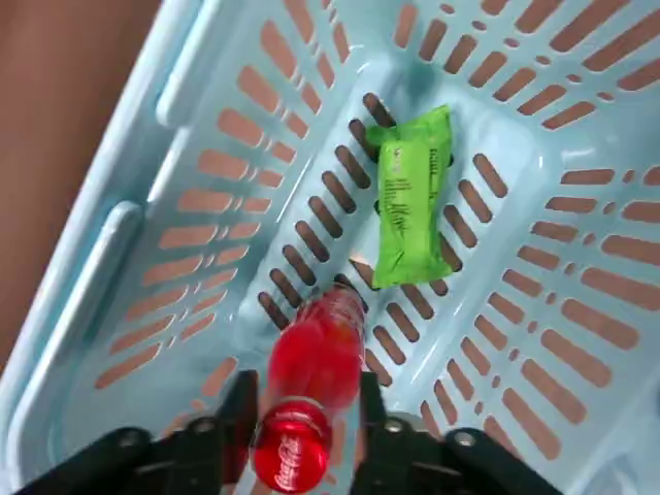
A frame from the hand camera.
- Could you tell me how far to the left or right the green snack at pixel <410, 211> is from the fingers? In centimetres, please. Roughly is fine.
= right: 6
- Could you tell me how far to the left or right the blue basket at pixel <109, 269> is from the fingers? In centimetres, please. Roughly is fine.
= left: 8
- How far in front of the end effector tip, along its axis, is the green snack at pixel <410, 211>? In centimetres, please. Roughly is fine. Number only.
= 12
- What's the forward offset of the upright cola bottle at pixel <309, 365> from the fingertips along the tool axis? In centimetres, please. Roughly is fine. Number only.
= 1
